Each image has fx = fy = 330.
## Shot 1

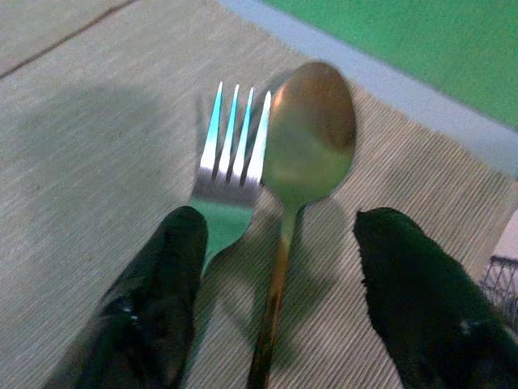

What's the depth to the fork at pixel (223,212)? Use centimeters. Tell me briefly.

About 12.1 centimeters from the camera.

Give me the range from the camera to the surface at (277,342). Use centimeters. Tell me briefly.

10.5 centimeters or so.

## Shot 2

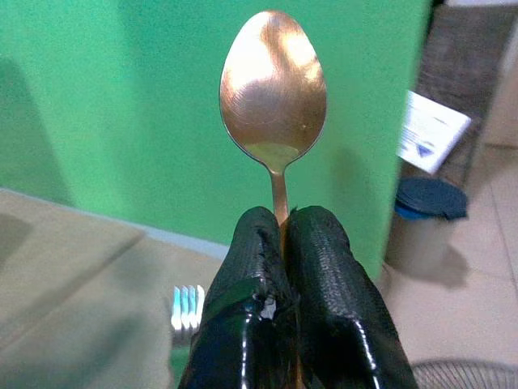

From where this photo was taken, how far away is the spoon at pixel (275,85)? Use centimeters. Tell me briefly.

Roughly 11.6 centimeters from the viewpoint.

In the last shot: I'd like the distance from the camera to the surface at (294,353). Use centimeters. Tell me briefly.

That's 6.7 centimeters.

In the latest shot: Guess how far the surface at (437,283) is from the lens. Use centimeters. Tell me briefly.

Somewhere near 105.8 centimeters.

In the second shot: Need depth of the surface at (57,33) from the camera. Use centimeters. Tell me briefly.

Roughly 28.3 centimeters.

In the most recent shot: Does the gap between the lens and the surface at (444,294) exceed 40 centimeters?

yes

